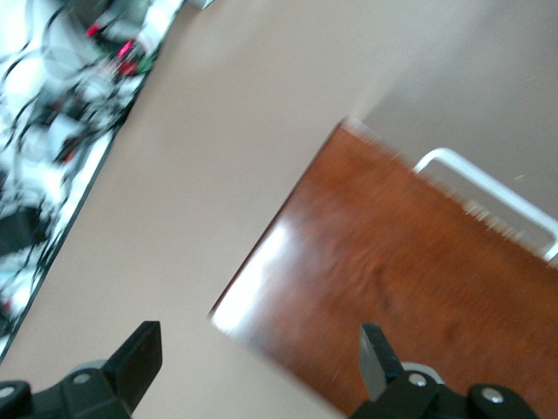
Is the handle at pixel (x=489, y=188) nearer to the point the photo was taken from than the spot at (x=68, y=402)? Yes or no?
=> No
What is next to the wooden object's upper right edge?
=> A white bar handle
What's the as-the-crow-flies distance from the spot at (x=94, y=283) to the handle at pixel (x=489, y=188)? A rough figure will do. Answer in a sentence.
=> It's about 73 cm.
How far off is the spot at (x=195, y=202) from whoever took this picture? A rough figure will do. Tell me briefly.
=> 60 cm from the camera.
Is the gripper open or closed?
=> The gripper is open.
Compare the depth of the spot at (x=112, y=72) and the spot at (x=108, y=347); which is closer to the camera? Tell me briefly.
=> The spot at (x=112, y=72), by the look of it.
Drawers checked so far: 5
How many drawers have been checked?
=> 5 drawers
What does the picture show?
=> A robot gripper's two black fingers are above a beige surface, with a glossy reddish-brown wooden object beside a white bar handle and a jumble of cables at the upper left.
